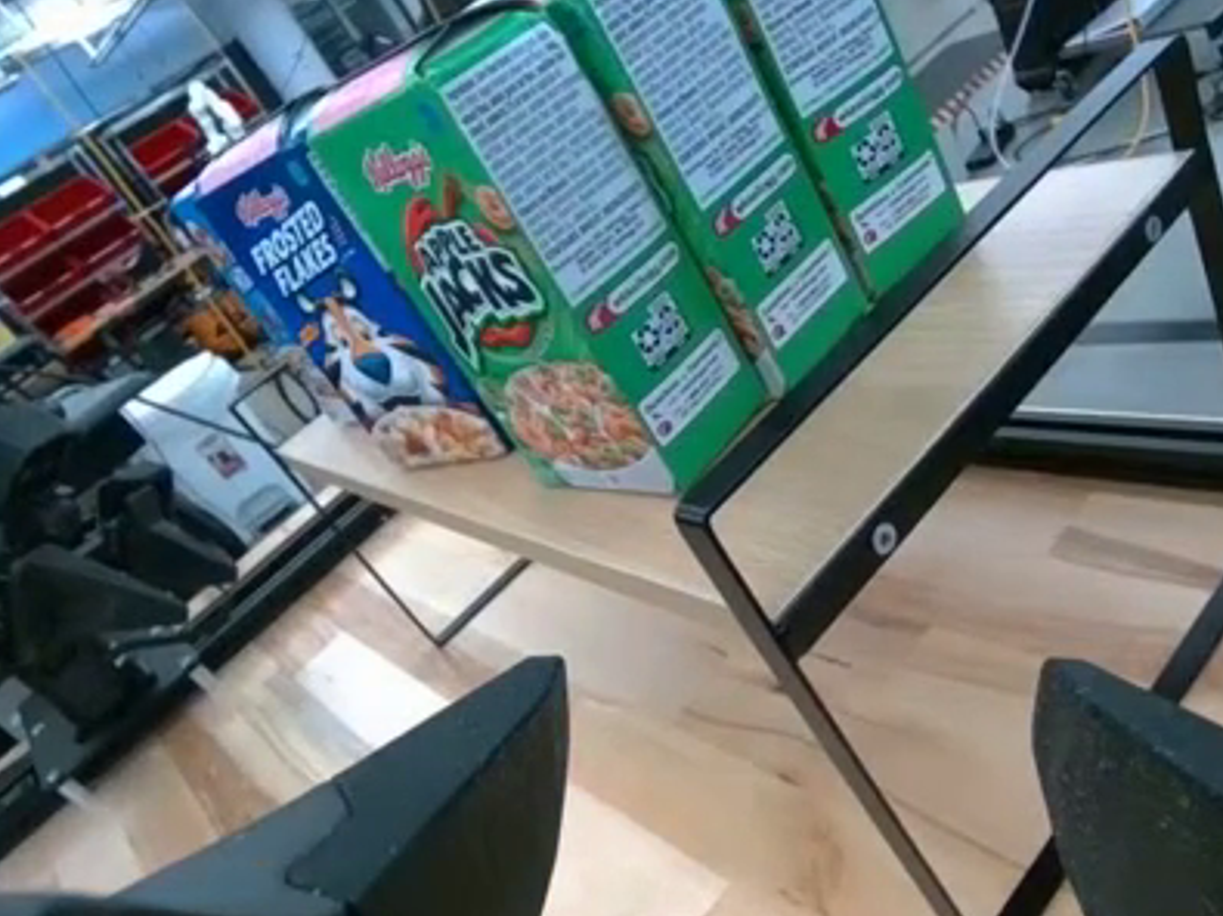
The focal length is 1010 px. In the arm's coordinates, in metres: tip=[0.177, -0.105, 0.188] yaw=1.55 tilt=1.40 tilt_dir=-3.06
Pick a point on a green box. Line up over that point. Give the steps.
Green box: pixel (645, 17)
Going straight down, the gripper lands: below the picture
Offset right in the picture ≈ 0.000 m
Offset up in the picture ≈ 0.191 m
Picture right, in the arm's axes = (cos(yaw), sin(yaw)) = (cos(1.55), sin(1.55)) = (0.021, 1.000)
Picture up, in the arm's axes = (-sin(yaw), cos(yaw)) = (-1.000, 0.021)
Move = offset right × picture right + offset up × picture up = 0.000 × (0.021, 1.000) + 0.191 × (-1.000, 0.021) = (-0.191, 0.004) m
Target = tip + move = (0.177, -0.105) + (-0.191, 0.004) = (-0.014, -0.101) m
Length of the move = √((-0.191)² + 0.004²) = 0.191 m
Lined up before moving (within 0.02 m)? 0.191 ≥ 0.02, so no
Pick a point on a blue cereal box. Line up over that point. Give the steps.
Blue cereal box: pixel (258, 215)
Going straight down, the gripper lands: below the picture
Offset right in the picture ≈ -0.152 m
Offset up in the picture ≈ 0.259 m
Picture right, in the arm's axes = (cos(yaw), sin(yaw)) = (cos(1.55), sin(1.55)) = (0.021, 1.000)
Picture up, in the arm's axes = (-sin(yaw), cos(yaw)) = (-1.000, 0.021)
Move = offset right × picture right + offset up × picture up = -0.152 × (0.021, 1.000) + 0.259 × (-1.000, 0.021) = (-0.262, -0.147) m
Target = tip + move = (0.177, -0.105) + (-0.262, -0.147) = (-0.085, -0.252) m
Length of the move = √((-0.262)² + (-0.147)²) = 0.300 m
Lined up before moving (within 0.02 m)? 0.300 ≥ 0.02, so no
